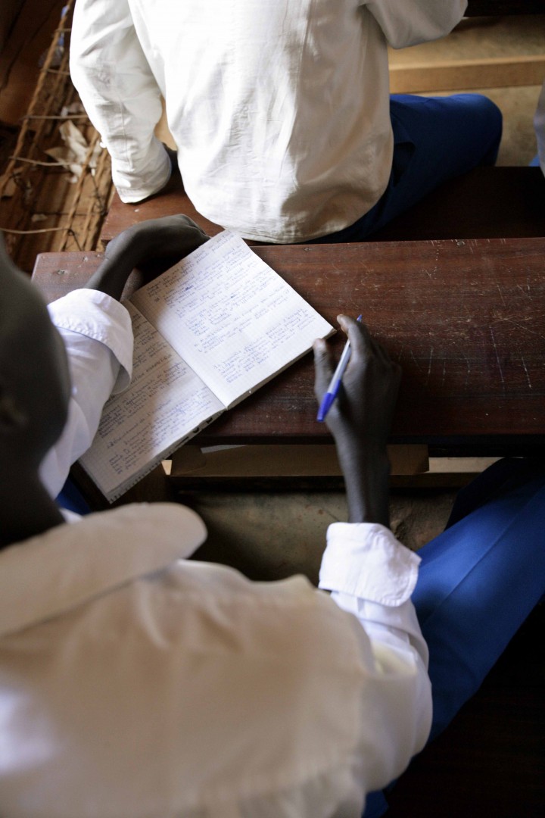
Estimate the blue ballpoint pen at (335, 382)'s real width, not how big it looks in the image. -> 1.0 cm
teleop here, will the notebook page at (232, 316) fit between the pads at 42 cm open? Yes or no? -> yes
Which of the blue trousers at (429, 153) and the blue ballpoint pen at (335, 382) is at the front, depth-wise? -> the blue ballpoint pen
